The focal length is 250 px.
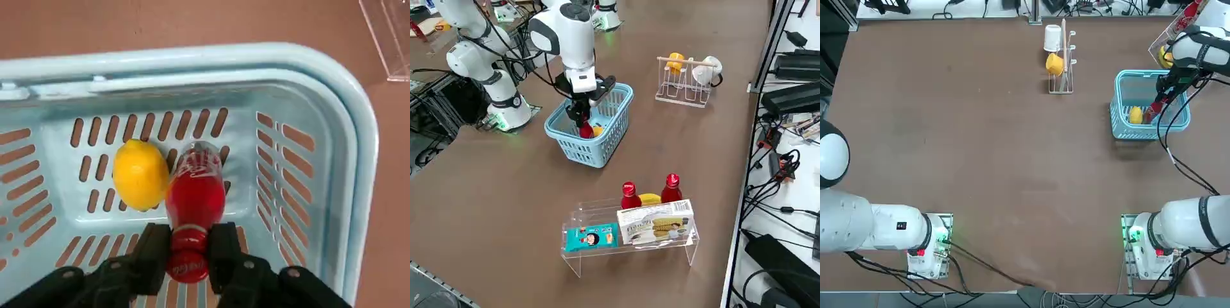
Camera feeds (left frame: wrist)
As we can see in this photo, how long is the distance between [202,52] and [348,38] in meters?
0.241

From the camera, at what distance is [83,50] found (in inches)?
10.86

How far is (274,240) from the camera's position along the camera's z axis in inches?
10.15

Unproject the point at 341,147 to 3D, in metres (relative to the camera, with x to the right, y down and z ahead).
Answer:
(0.073, -0.005, 0.134)

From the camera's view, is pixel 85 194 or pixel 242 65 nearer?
pixel 242 65

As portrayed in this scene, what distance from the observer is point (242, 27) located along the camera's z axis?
269 millimetres

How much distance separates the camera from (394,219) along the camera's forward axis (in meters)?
0.345

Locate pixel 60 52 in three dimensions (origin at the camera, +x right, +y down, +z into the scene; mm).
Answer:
(-165, -117, 276)

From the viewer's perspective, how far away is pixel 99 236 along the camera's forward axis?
32.2 centimetres

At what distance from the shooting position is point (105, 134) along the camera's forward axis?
0.304 metres

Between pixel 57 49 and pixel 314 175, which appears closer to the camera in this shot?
pixel 314 175

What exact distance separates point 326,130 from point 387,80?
0.718ft

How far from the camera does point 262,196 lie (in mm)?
291

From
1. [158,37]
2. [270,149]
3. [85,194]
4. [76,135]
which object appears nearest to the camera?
[270,149]

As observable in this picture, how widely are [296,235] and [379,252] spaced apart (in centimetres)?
25.4

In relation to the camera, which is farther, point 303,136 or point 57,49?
point 57,49

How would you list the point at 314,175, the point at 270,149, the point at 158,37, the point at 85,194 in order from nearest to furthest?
the point at 314,175 → the point at 270,149 → the point at 158,37 → the point at 85,194

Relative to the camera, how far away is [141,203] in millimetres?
276

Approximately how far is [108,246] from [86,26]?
0.839ft

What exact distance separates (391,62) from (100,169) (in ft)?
1.217

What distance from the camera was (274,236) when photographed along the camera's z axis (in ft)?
0.849

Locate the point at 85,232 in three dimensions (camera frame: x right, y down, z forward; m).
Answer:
(-0.162, 0.102, 0.329)

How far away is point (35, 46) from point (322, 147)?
313 mm
